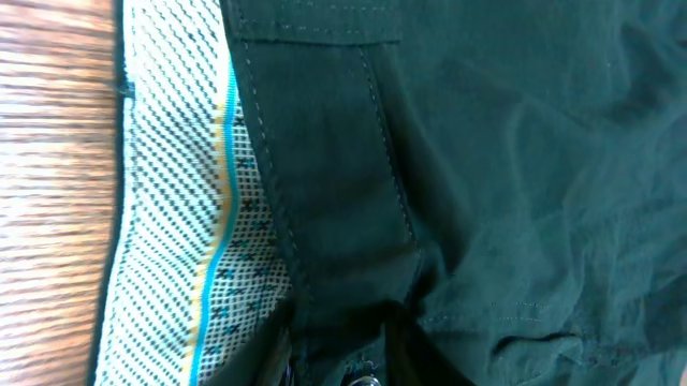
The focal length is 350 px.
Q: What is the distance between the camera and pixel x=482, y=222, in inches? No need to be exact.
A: approximately 5 in
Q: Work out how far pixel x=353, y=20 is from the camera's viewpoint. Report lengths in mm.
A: approximately 93 mm
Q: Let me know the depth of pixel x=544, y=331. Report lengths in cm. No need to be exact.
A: approximately 16 cm
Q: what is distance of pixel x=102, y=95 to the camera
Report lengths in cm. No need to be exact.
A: approximately 7 cm
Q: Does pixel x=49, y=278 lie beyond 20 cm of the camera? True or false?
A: false
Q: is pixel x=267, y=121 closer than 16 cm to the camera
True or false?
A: true
